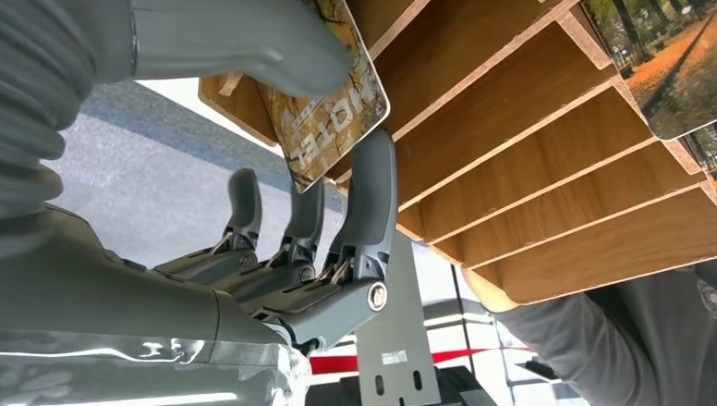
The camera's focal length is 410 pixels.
please estimate depth for the surface at (566, 93)
(in cm)
Answer:
13.0
Taking depth into account, what's the distance between the surface at (216, 91) and the surface at (566, 93) in cm?
Answer:
12.9
What's the distance to the surface at (216, 91) from the camera position in cm?
Answer:
16.5
The surface at (526, 106) is how far from the camera in cm?
Answer:
14.2
Along the viewing direction, how far away is the surface at (523, 111) in cm?
Answer:
14.2
Say the depth of the surface at (699, 147). (in cm)
Answer:
13.0
If you measured straight from the surface at (699, 147) to the surface at (526, 106) with a ruler, what would you get in cm?
Answer:
5.6
Report the depth value at the surface at (263, 131). (in cm)
Answer:
17.6
